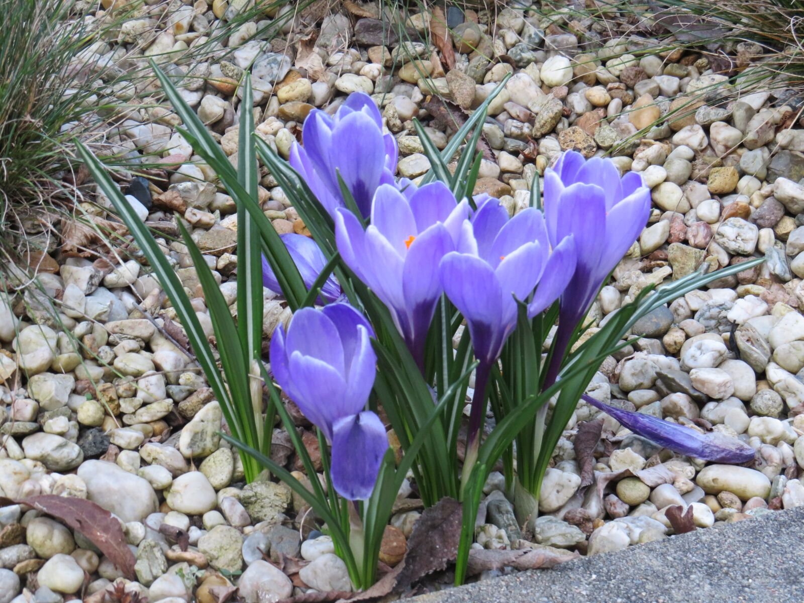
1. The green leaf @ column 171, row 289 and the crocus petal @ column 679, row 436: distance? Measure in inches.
7.7 inches.
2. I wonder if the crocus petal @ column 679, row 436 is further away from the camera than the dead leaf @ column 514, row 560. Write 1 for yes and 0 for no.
1
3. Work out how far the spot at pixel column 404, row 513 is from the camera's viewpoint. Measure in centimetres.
43.0 centimetres.
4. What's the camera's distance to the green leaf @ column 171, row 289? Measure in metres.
0.425 metres.
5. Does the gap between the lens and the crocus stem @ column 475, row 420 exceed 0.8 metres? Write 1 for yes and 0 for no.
0
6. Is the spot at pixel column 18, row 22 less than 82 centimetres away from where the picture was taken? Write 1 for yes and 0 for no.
1
